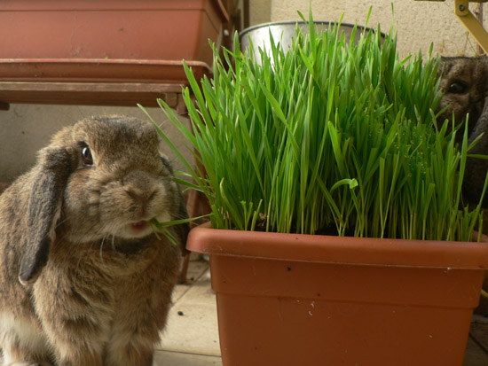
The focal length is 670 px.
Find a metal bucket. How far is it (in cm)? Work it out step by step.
Position in the image: (287, 34)
Endpoints: (240, 39), (383, 34)
Apparent size = √((383 - 240)² + (39 - 34)²) = 143 px
Real size ≈ 27.0 cm
Distance = focal length · real size / apparent size = 670 · 27.0 / 143 = 126.5 cm
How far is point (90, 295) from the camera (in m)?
0.834
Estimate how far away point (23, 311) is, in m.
0.896
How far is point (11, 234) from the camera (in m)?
0.900
